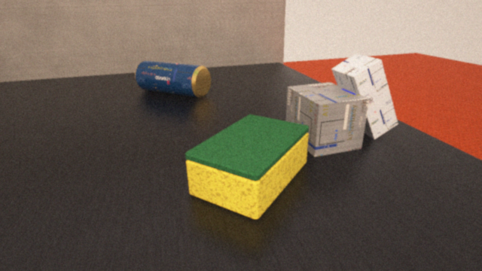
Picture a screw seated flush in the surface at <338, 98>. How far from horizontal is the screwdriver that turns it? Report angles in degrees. Approx. 88°.
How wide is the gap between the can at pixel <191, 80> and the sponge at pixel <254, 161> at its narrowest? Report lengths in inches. Approx. 7.7 inches.
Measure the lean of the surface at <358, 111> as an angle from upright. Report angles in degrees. Approx. 0°.
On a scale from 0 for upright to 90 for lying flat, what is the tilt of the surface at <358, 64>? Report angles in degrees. Approx. 63°.
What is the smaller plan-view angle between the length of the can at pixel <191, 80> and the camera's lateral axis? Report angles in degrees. Approx. 28°.
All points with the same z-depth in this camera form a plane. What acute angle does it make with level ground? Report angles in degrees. Approx. 66°.
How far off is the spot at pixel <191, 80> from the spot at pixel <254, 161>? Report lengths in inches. Approx. 11.5 inches.
